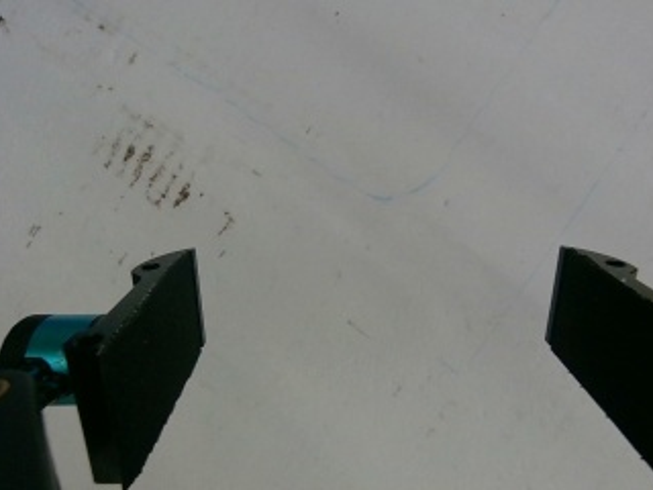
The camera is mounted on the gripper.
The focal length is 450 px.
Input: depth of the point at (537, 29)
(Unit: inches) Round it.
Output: Estimated at 10 inches.
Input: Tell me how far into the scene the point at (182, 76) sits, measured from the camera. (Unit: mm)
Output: It's roughly 273 millimeters from the lens.
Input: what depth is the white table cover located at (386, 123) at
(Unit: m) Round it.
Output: 0.25 meters or so.
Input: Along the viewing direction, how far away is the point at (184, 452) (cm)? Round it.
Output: It's about 26 centimeters away.
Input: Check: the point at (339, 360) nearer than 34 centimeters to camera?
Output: yes
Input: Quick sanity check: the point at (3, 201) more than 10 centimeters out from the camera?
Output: yes
